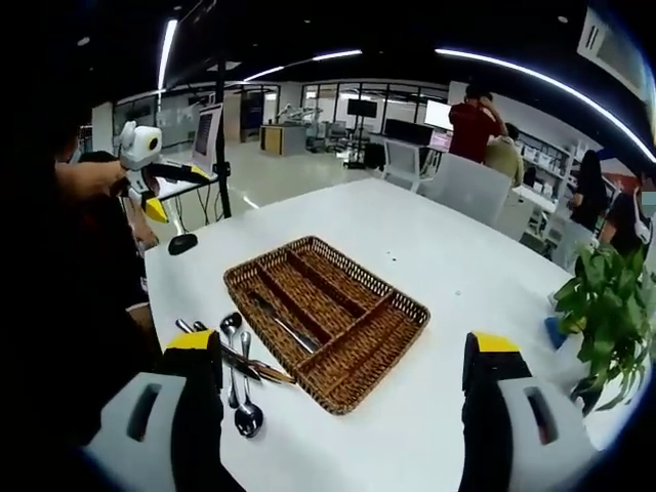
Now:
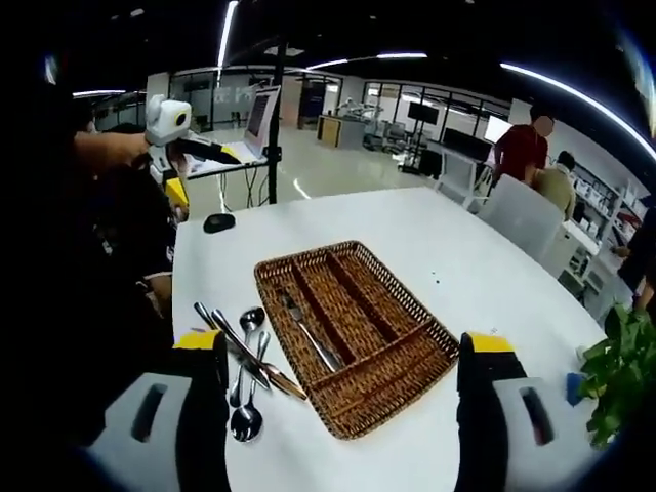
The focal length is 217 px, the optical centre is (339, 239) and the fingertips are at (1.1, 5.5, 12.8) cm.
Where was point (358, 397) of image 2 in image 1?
[343, 373]
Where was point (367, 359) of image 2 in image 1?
[341, 335]
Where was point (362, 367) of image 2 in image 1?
[339, 344]
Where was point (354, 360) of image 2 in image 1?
[330, 338]
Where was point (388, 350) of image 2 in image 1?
[359, 324]
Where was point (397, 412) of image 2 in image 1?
[381, 378]
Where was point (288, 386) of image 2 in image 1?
[276, 375]
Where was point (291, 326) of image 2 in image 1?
[267, 322]
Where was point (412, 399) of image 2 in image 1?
[392, 363]
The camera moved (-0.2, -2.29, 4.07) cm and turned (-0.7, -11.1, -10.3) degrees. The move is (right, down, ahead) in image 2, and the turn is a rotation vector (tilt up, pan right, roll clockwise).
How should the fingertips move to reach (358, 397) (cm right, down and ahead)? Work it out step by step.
In image 1: (343, 373)
Lens distortion: too large to triangulate
Depth by eye ≈ 26.4 cm
Right of the camera ≈ 2.8 cm
Down from the camera ≈ 23.9 cm
Offset = (right, down, depth) − fingertips = (2.8, 23.9, 26.4) − (1.1, 5.5, 12.8) = (1.7, 18.4, 13.6) cm
Between the fingers? no
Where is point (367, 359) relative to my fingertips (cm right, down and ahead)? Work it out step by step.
In image 1: (341, 335)
Lens distortion: too large to triangulate
Depth by eye ≈ 28.3 cm
Right of the camera ≈ 4.1 cm
Down from the camera ≈ 17.7 cm
Offset = (right, down, depth) − fingertips = (4.1, 17.7, 28.3) − (1.1, 5.5, 12.8) = (3.0, 12.2, 15.5) cm
Between the fingers? no
